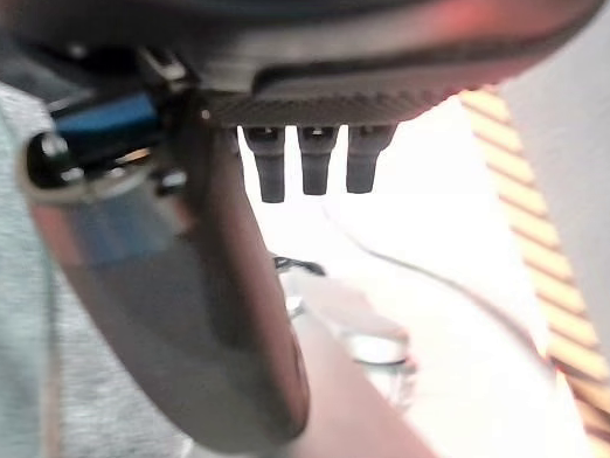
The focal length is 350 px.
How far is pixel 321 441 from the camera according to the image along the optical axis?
0.128 metres

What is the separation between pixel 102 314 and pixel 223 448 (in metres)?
0.060

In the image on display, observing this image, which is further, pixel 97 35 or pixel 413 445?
pixel 413 445

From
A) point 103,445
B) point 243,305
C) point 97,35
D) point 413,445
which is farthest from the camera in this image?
point 103,445

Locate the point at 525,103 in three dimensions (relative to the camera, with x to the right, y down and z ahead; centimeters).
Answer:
(33.5, -19.2, 55.8)

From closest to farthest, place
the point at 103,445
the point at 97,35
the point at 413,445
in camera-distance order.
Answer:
the point at 97,35 < the point at 413,445 < the point at 103,445

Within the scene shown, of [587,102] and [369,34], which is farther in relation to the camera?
[587,102]

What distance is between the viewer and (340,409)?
0.154 meters

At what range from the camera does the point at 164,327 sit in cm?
6.2

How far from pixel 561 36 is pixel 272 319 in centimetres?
7.3

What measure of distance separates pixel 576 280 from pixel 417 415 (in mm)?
306

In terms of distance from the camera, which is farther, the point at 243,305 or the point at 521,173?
the point at 521,173

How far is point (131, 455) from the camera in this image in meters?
0.440

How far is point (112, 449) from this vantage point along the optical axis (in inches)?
17.36

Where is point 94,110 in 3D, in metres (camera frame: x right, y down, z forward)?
(-0.030, -0.017, 0.049)

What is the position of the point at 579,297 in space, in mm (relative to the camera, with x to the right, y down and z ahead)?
(400, 100, 544)

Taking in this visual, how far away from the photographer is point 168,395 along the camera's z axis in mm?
72

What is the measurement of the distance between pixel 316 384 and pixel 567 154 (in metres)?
0.583

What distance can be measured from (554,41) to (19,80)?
7.9cm

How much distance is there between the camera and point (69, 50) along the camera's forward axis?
0.155 ft

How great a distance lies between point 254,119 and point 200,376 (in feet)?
0.173

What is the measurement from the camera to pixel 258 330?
77 mm

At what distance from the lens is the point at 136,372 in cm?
6.7
